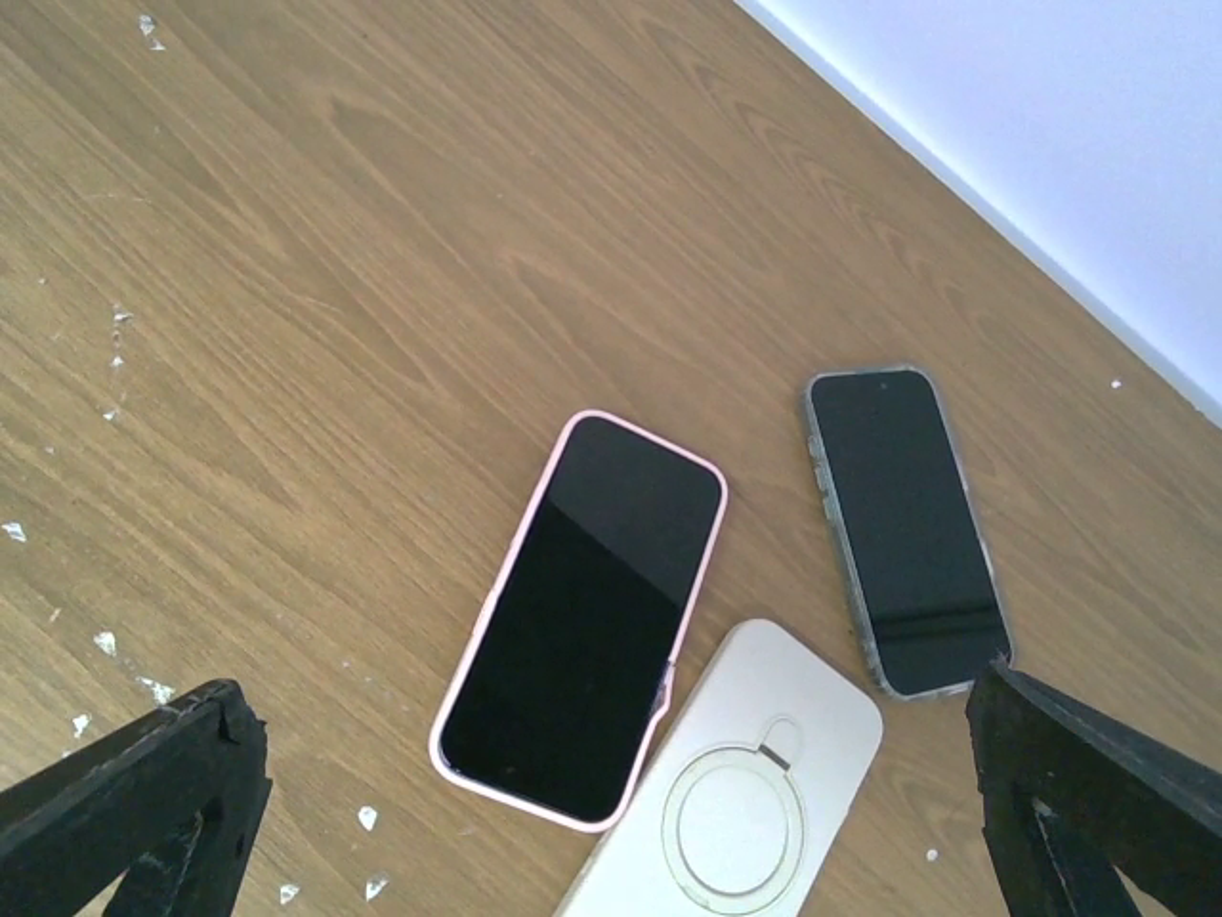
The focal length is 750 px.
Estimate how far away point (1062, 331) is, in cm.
41.8
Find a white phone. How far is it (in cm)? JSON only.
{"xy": [732, 822], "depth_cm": 27.4}
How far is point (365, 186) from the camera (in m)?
0.33
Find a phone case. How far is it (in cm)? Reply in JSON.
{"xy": [558, 449], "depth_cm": 30.0}
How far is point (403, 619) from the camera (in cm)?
27.5
